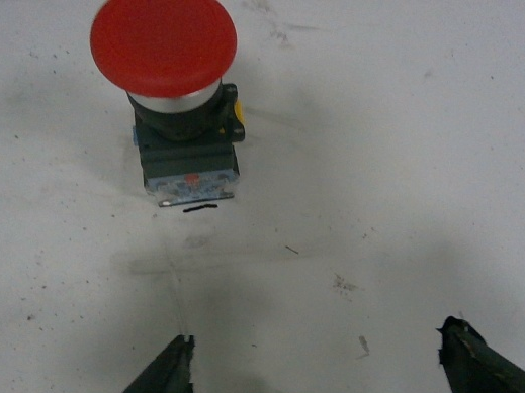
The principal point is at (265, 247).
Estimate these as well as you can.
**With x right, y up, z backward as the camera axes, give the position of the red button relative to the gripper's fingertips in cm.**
-3.7, 7.6, -0.6

